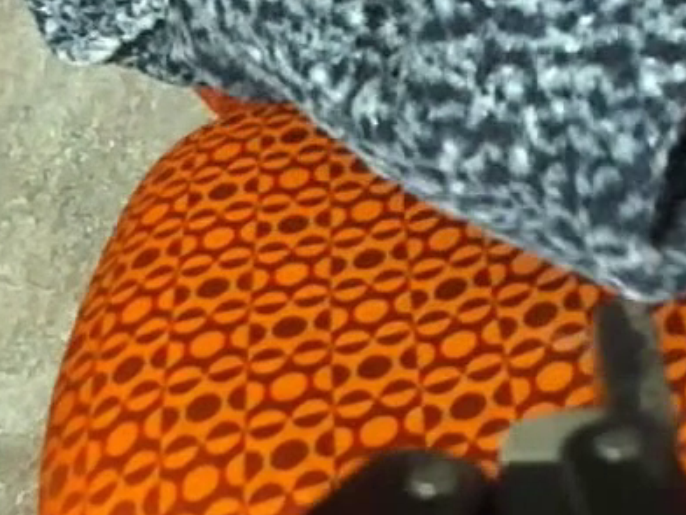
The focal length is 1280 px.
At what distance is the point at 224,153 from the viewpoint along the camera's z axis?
574mm

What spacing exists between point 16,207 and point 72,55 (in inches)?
27.02

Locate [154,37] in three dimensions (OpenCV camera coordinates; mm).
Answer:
(-101, -121, 722)

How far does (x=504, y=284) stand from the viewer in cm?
44.7

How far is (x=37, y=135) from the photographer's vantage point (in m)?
1.380

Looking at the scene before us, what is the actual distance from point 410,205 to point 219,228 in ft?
0.258

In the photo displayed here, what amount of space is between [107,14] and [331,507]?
26.00 inches

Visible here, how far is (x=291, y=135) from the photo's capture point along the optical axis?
22.19 inches

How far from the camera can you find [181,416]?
0.456 metres

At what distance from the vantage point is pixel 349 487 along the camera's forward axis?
121 millimetres

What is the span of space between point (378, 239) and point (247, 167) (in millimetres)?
88

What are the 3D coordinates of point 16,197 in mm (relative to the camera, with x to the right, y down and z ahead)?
(-340, -65, 1419)

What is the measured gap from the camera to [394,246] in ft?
1.605

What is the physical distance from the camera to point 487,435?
40.5cm

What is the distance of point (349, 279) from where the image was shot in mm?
484

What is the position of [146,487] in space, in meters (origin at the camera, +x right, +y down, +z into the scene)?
(-0.064, 0.076, 0.443)

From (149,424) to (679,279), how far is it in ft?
0.712
